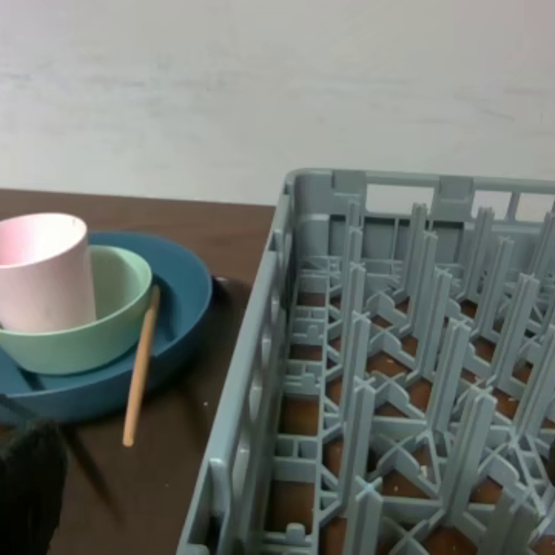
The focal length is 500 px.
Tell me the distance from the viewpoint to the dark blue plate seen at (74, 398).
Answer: Approximately 28.1 centimetres
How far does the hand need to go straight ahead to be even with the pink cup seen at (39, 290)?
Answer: Approximately 20.4 centimetres
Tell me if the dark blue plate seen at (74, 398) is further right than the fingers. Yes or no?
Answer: No
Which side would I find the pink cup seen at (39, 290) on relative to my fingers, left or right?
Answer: Left
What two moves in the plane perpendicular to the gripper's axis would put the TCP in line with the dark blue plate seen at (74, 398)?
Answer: Left by 12.9 centimetres / down by 10.9 centimetres
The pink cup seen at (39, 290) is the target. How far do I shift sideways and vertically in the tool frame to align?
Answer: Left by 16.4 centimetres / down by 6.6 centimetres
